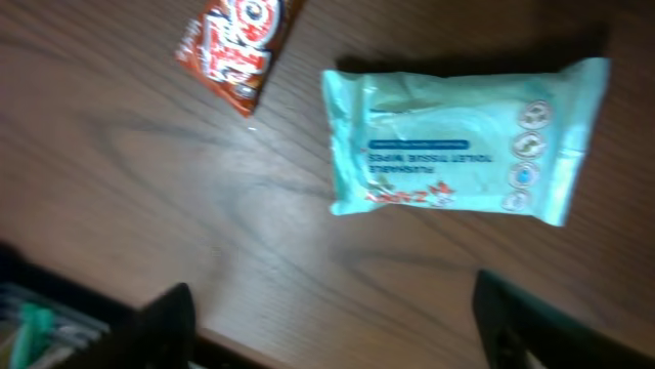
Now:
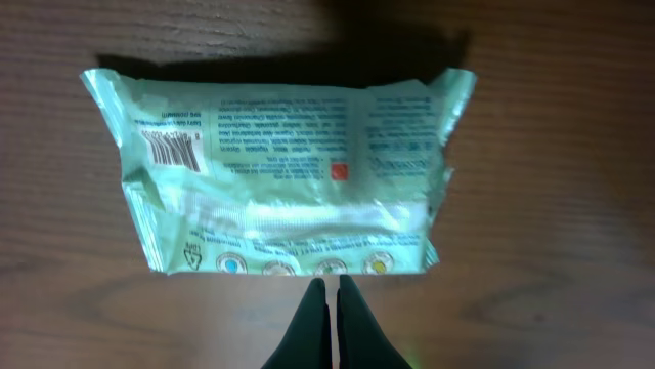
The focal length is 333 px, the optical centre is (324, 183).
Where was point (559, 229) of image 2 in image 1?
[623, 266]
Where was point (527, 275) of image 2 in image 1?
[580, 300]
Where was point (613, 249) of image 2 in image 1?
out of view
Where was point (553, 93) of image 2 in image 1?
out of view
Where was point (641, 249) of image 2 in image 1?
out of view
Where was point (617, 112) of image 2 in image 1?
out of view
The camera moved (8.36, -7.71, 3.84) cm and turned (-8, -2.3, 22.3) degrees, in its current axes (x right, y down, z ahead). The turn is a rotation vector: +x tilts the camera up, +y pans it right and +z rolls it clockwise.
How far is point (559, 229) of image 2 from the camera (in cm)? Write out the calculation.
In image 1: (623, 266)
Lens distortion: small
Without the rotation = (623, 266) rotated by (8, 2.3, -22.3) degrees = (648, 96)
Parallax in y = 96 − 229 = -133 px
Pixels from centre = 96 − 183 = -87 px
Depth = (focal length × move down − pixels from centre × move ahead) / parallax = (333 × (-7.71) − (-87) × 3.84) / (-133) = (-2567.43 − (-334.08)) / (-133) = -2233.35 / (-133) = 16.8 cm
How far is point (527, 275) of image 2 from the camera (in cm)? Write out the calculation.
In image 1: (580, 300)
Lens distortion: small
Without the rotation = (580, 300) rotated by (8, 2.3, -22.3) degrees = (614, 146)
Parallax in y = 146 − 275 = -129 px
Pixels from centre = 146 − 183 = -37 px
Depth = (focal length × move down − pixels from centre × move ahead) / parallax = (333 × (-7.71) − (-37) × 3.84) / (-129) = (-2567.43 − (-142.08)) / (-129) = -2425.35 / (-129) = 18.8 cm
